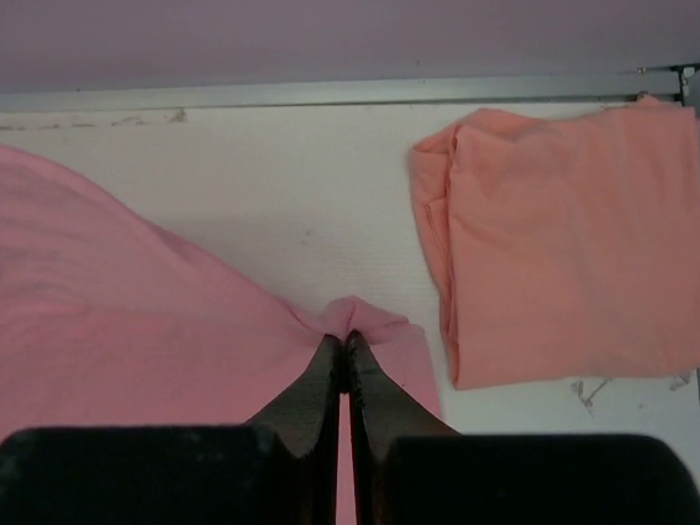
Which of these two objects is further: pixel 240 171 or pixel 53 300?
pixel 240 171

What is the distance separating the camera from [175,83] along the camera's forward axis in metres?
0.43

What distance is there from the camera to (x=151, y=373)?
0.35 meters

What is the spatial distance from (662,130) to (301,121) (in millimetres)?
303

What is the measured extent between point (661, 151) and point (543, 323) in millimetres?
174

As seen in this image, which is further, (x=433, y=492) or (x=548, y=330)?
(x=548, y=330)

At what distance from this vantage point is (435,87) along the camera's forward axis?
446 millimetres

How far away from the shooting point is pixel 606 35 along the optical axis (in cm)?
39.4

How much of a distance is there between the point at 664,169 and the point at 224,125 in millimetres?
376

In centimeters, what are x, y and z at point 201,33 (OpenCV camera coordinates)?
(-11.3, -17.4, 37.2)

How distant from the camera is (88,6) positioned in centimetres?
33.5

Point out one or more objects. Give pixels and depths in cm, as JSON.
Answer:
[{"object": "salmon-orange t-shirt", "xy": [577, 240], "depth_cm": 39.3}]

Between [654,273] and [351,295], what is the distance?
0.814ft

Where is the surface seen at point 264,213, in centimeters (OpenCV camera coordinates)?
(-7.4, -4.3, 42.4)

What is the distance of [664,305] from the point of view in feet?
1.26

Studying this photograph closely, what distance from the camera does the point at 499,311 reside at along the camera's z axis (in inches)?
14.96

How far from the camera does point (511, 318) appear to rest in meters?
0.38
